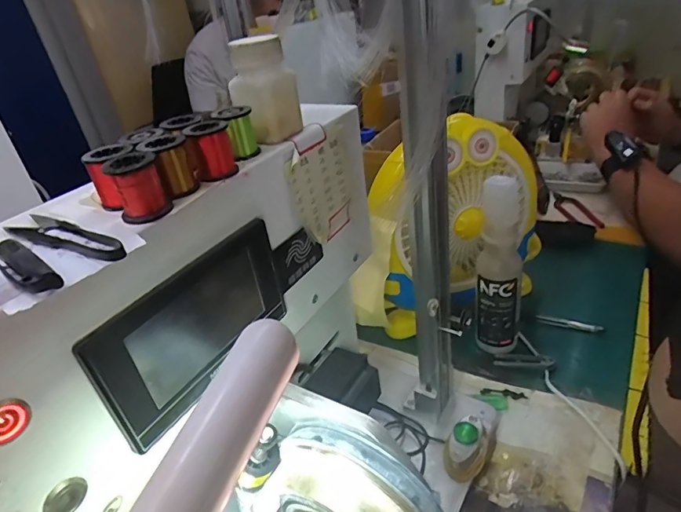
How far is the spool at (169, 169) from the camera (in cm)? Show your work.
Edge pixels: (154, 136), (194, 192)
Actual size ≈ 4.0 cm
Size in pixels = sqrt((194 - 154)^2 + (192 - 136)^2) = 69 px
Focal length ≈ 450 px
Depth = focal length * actual size / size in pixels = 450 * 4.0 / 69 = 26.1 cm
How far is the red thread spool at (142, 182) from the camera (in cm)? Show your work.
Edge pixels: (125, 154), (151, 222)
Actual size ≈ 3.9 cm
Size in pixels = sqrt((151 - 125)^2 + (222 - 154)^2) = 73 px
Depth = focal length * actual size / size in pixels = 450 * 3.9 / 73 = 24.0 cm
